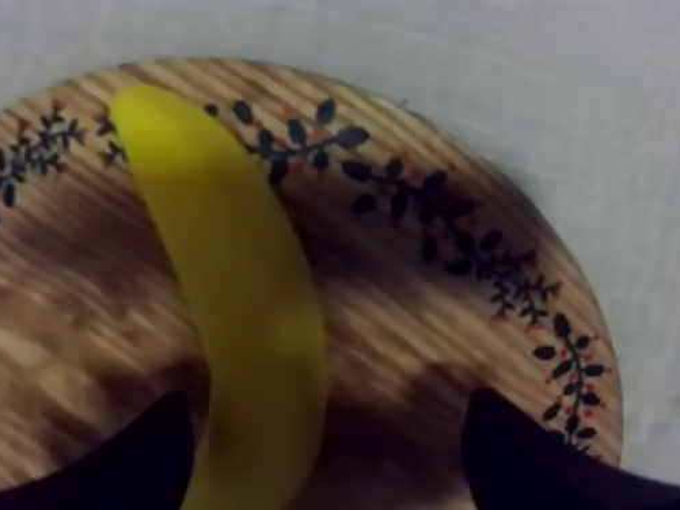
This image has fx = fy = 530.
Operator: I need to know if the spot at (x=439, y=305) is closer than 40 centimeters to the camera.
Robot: yep
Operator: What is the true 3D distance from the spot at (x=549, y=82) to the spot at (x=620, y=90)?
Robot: 3.2 centimeters
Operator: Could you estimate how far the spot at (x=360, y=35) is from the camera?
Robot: 17.1 centimeters
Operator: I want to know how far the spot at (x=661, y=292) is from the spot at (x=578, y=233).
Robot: 5.1 centimeters
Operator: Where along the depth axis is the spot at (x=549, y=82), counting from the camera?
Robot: 17.5 centimeters
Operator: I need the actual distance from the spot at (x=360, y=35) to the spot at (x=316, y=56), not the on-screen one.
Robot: 1.7 centimeters
